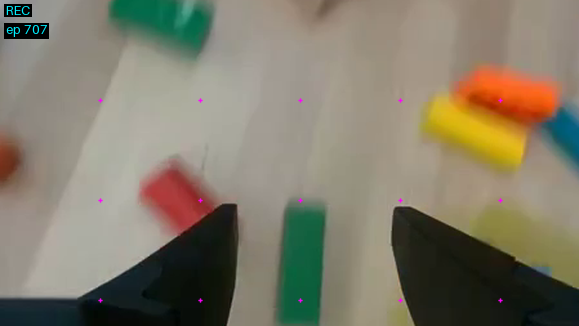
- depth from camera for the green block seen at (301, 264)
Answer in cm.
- around 25.3 cm
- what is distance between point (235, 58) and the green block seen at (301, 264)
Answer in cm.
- around 14.8 cm
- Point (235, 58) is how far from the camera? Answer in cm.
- around 29.3 cm
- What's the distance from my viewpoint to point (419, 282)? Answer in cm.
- around 9.1 cm
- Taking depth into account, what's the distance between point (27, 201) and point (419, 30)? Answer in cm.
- around 30.6 cm
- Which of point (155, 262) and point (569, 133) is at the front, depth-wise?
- point (155, 262)
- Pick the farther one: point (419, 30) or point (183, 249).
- point (419, 30)
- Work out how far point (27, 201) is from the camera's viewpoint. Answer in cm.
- around 23.9 cm
